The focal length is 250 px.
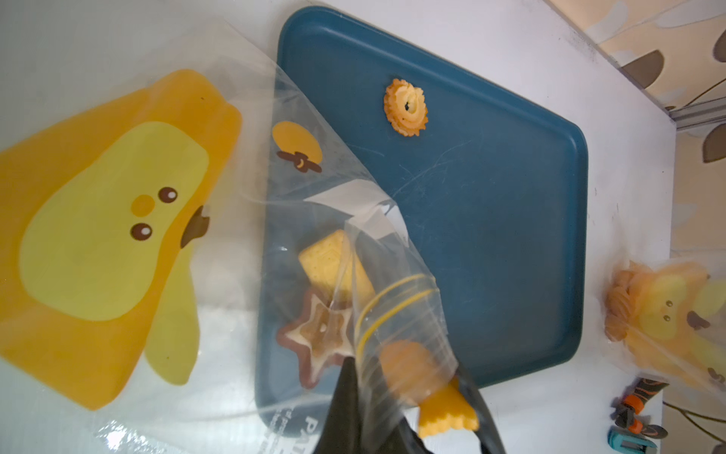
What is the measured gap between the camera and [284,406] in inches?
6.55

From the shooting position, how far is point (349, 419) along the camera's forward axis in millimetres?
66

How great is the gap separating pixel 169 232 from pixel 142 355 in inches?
2.51

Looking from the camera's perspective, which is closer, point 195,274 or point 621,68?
point 195,274

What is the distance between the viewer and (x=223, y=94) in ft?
0.492

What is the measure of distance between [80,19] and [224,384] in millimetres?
199

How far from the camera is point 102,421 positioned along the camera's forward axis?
130mm

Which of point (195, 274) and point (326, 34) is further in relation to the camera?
point (326, 34)

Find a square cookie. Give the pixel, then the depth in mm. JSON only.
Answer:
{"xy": [329, 263], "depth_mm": 160}

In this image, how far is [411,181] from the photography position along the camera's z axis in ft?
0.686

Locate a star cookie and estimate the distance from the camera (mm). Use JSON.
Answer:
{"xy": [322, 334], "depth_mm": 158}

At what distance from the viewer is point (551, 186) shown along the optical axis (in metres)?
0.298

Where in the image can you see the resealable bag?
(346,204)

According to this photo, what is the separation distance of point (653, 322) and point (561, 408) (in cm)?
16.5

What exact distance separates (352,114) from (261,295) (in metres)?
0.134

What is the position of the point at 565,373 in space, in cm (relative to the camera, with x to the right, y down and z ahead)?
(26.0, 17.6, 32.1)

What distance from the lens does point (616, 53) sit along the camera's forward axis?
1.309 feet

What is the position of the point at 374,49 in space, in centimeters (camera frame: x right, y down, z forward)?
(1.0, -12.7, 19.5)

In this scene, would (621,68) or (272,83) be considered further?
(621,68)

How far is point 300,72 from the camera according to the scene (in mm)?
172
